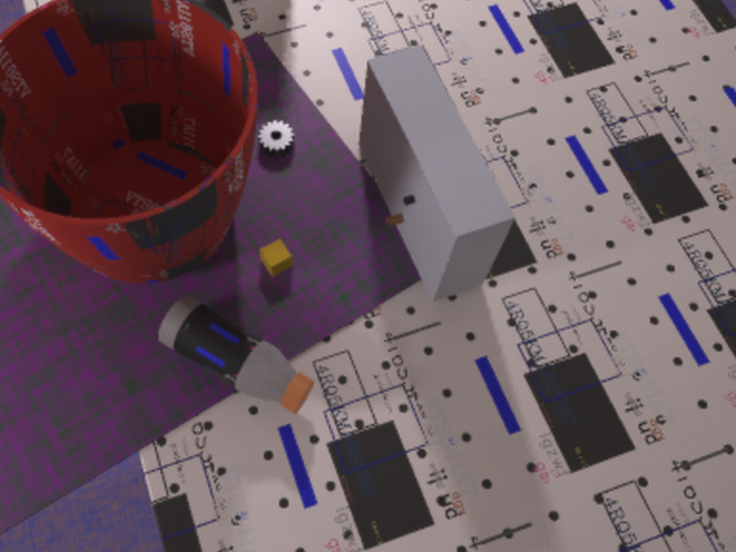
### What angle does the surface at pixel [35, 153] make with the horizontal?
78 degrees

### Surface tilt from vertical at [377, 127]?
0 degrees

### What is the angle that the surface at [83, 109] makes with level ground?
77 degrees

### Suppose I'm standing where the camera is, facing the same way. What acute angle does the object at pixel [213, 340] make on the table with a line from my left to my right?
30 degrees

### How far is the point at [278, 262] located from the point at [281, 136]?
13.2 cm

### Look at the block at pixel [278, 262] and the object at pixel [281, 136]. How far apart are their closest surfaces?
9.4 cm

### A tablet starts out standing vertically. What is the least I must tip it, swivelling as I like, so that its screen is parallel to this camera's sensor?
65 degrees

